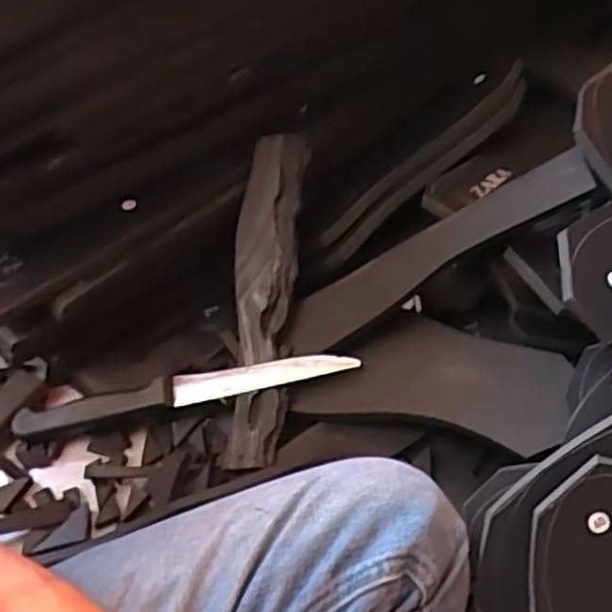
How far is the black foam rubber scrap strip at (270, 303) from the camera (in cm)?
54.1
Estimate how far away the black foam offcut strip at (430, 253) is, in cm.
50.2
